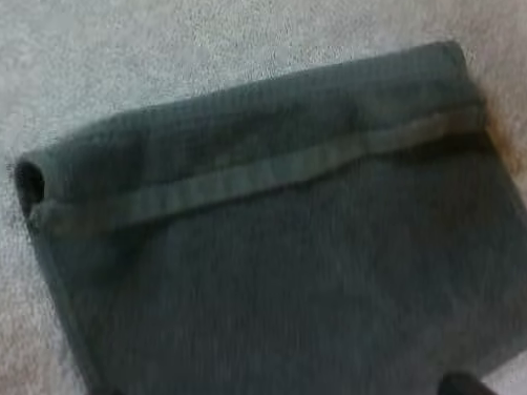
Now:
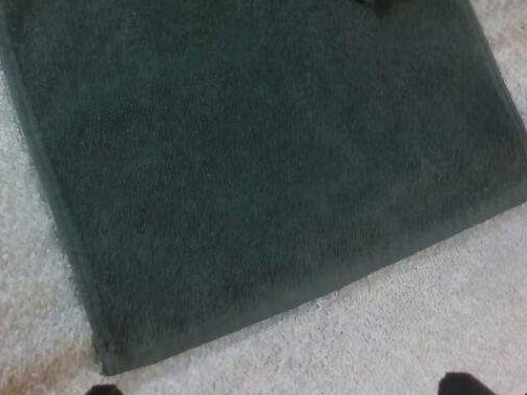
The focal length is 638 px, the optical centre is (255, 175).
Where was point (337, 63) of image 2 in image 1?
[362, 206]
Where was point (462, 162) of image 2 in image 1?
[492, 296]
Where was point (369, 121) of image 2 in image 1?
[397, 263]
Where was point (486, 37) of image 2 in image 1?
[504, 163]
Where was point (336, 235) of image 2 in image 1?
[373, 389]
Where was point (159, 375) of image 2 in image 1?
out of view
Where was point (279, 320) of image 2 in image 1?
out of view
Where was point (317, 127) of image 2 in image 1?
[347, 275]
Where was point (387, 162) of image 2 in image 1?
[418, 304]
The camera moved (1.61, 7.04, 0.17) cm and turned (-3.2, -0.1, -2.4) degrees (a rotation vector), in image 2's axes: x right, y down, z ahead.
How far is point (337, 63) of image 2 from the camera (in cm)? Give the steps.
Same point in image 1: (362, 206)
Lens distortion: small
Without the rotation = (362, 206) rotated by (3.2, 0.1, 2.4) degrees = (362, 175)
Parallax in y = 175 − 63 = 112 px
Pixels from centre = 175 − 175 = 0 px
Depth = (focal length × move down − pixels from centre × move ahead) / parallax = (638 × 7.04 − 0 × 0.17) / 112 = (4491.52 − 0) / 112 = 4491.52 / 112 = 40.1 cm
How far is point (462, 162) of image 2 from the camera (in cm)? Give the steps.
Same point in image 1: (492, 296)
Lens distortion: small
Without the rotation = (492, 296) rotated by (3.2, 0.1, 2.4) degrees = (487, 269)
Parallax in y = 269 − 162 = 107 px
Pixels from centre = 269 − 175 = 94 px
Depth = (focal length × move down − pixels from centre × move ahead) / parallax = (638 × 7.04 − 94 × 0.17) / 107 = (4491.52 − 15.98) / 107 = 4475.54 / 107 = 41.8 cm
